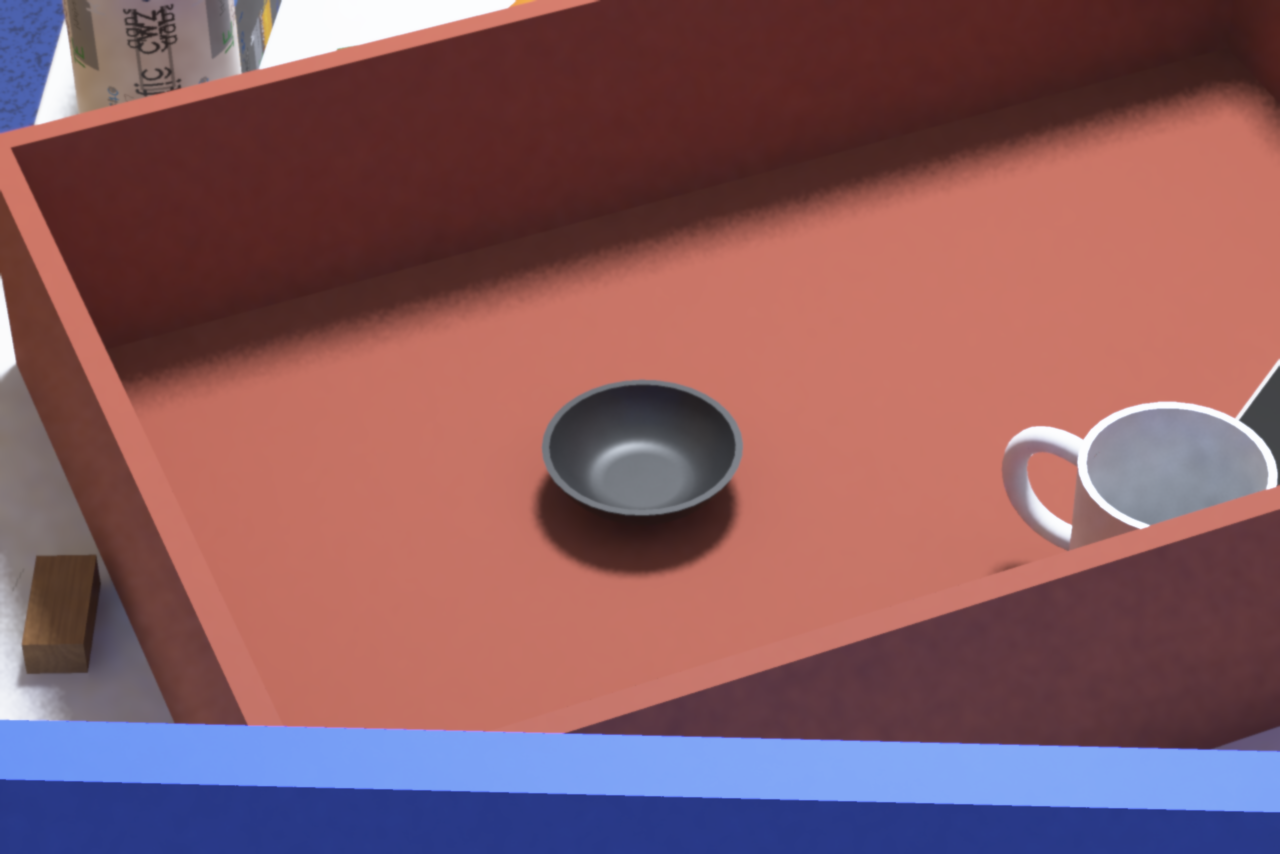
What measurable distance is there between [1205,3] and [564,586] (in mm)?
463

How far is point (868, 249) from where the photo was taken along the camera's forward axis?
1.540 metres

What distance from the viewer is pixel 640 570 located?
1.389 metres

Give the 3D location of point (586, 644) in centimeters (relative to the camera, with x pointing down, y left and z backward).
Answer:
(8.5, 2.1, -135.9)

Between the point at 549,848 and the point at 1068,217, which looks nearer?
the point at 549,848

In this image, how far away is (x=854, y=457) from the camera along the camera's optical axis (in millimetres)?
1438

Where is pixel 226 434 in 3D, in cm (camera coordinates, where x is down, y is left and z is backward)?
(0.3, 17.3, -145.2)

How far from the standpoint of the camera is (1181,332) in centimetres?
149.5

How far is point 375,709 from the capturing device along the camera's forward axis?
1.334m

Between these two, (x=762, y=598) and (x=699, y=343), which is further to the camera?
(x=699, y=343)

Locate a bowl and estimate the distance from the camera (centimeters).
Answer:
(642, 450), 143.7 centimeters

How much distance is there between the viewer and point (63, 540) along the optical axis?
55.51 inches

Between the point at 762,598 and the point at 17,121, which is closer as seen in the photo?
the point at 762,598

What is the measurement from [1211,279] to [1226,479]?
0.627 feet

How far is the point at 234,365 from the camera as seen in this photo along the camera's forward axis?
148.5cm

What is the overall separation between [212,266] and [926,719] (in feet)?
1.369

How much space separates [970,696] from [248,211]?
0.416m

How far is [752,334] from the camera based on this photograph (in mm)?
1497
